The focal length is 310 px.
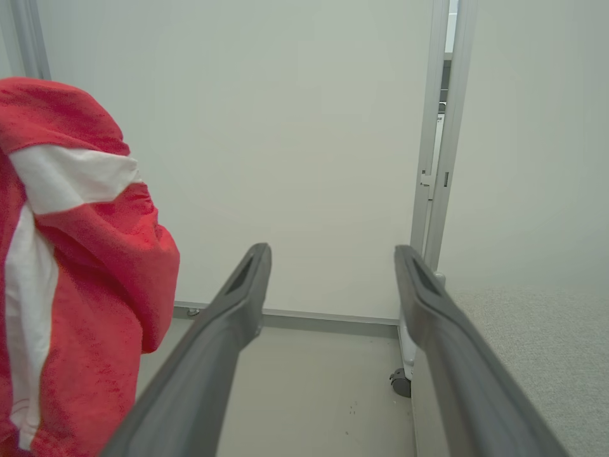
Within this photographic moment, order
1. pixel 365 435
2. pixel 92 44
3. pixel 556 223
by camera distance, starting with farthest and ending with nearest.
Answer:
pixel 92 44, pixel 556 223, pixel 365 435

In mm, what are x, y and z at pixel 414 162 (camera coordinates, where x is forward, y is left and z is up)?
(724, -260, 156)

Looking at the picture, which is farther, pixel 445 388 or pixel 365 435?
pixel 365 435

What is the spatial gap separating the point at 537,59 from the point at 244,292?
31.79 inches

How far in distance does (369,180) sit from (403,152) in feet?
0.340

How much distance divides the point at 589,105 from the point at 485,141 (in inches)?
8.50

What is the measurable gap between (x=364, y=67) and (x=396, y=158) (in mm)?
216

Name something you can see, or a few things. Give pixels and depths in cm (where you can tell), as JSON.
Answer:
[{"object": "seat", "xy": [582, 355], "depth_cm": 33.5}, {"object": "clothing", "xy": [61, 253]}]

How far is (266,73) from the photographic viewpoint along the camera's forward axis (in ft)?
2.369

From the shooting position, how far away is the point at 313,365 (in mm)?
815

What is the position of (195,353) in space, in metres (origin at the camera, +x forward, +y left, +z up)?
(0.070, 0.024, -0.028)

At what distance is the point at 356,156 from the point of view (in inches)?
29.31

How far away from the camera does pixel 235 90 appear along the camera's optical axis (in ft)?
2.453

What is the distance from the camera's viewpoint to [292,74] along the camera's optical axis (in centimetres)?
71.3

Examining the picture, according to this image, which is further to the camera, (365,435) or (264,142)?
(264,142)

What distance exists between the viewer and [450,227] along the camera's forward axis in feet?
2.463

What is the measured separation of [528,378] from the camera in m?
0.324

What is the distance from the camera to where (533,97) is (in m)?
0.628
